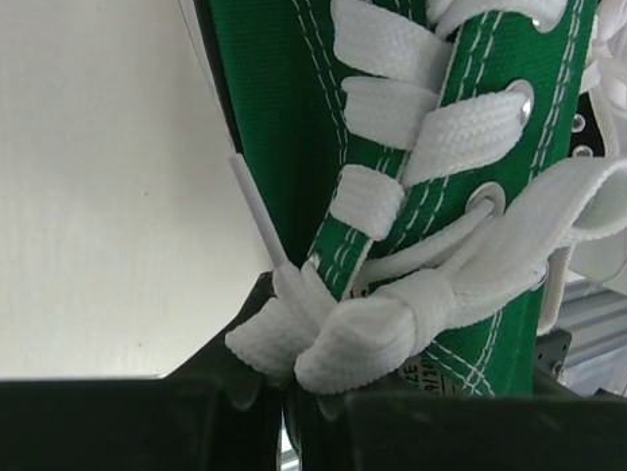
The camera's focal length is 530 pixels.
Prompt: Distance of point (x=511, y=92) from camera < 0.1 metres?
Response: Yes.

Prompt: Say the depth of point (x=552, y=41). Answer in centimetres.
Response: 8.3

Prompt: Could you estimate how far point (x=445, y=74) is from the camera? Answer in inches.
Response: 3.2

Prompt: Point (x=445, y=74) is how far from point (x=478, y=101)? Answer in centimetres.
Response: 0.7

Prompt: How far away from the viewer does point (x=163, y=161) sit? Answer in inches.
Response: 8.6

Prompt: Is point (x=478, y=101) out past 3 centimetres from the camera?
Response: Yes.

